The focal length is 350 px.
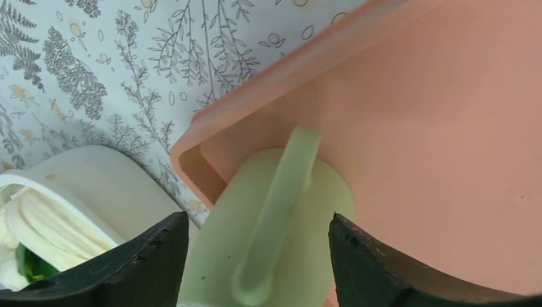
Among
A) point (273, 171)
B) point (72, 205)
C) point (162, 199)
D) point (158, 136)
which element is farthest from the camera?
point (162, 199)

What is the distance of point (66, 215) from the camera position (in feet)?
0.819

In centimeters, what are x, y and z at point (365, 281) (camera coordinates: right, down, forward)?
(2.5, 3.4, 9.3)

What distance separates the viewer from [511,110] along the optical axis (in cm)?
15.6

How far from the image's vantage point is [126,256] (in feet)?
0.294

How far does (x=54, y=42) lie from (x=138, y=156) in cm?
10.7

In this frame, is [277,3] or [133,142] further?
[133,142]

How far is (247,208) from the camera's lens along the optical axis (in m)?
0.171

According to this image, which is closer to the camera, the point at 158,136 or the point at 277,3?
the point at 277,3

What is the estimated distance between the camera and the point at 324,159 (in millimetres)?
211

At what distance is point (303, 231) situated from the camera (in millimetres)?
170

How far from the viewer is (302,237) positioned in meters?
0.167

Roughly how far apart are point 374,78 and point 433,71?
26mm

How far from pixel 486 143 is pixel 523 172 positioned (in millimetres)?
23

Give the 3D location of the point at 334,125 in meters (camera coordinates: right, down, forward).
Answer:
(0.035, -0.015, 0.194)

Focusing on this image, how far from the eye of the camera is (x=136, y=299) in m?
0.084

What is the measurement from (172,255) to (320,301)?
84mm

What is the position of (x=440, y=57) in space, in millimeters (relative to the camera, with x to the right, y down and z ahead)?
(73, -41, 155)

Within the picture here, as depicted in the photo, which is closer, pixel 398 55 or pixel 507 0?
pixel 507 0

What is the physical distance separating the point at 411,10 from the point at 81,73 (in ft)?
0.801

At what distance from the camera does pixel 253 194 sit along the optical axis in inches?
7.08

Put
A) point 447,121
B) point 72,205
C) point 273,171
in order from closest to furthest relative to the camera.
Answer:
1. point 447,121
2. point 273,171
3. point 72,205
